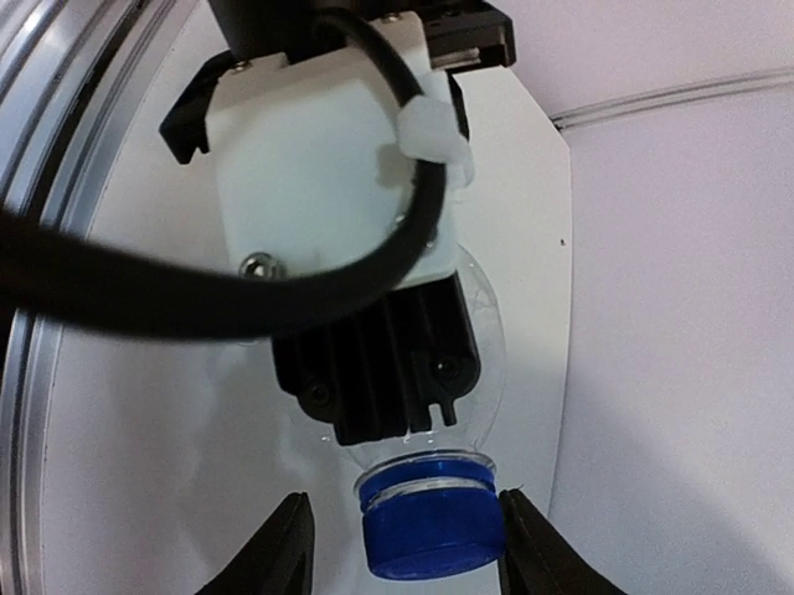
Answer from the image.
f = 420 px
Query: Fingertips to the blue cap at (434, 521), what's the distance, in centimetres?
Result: Approx. 2.6 cm.
